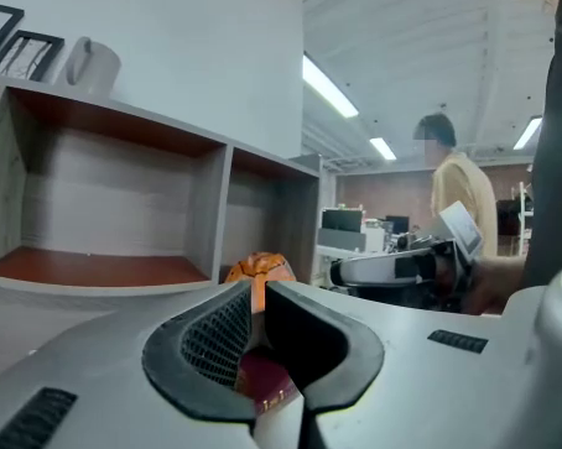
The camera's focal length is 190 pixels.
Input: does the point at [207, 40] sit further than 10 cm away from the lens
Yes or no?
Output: Yes.
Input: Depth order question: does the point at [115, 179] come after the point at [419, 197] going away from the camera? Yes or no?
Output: No.
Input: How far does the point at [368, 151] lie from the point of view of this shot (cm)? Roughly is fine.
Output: 413 cm.
